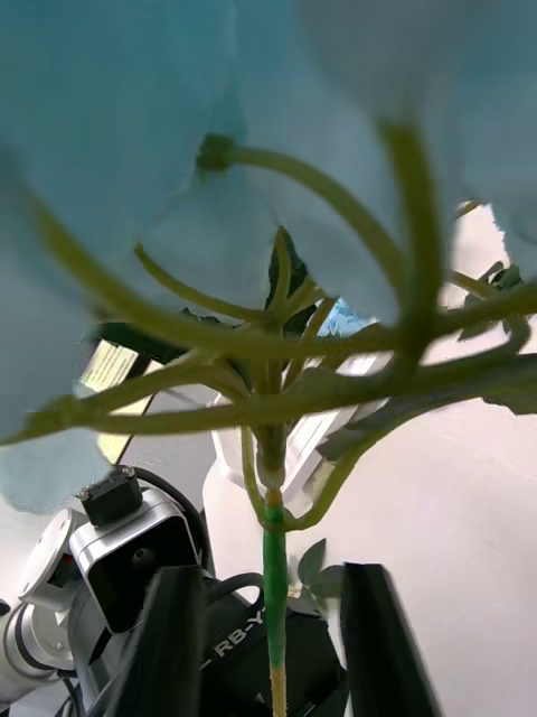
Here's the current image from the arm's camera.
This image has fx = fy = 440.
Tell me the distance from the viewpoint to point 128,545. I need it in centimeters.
17.7 cm
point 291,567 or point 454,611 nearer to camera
point 454,611
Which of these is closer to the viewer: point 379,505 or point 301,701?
point 301,701
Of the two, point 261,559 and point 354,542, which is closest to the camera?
point 354,542
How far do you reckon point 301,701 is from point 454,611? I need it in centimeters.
26.1 cm
